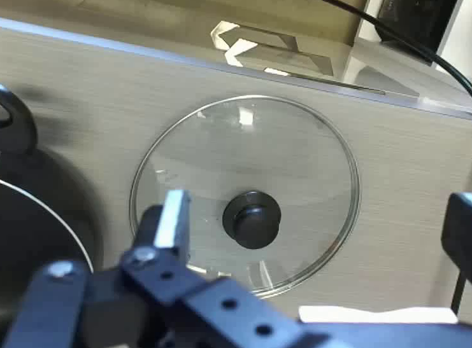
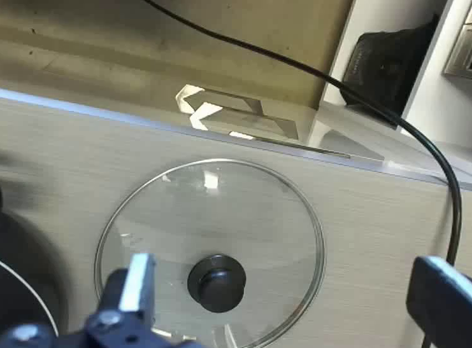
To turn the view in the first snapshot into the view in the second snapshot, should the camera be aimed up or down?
Up.
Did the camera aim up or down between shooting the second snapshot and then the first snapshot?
Down.
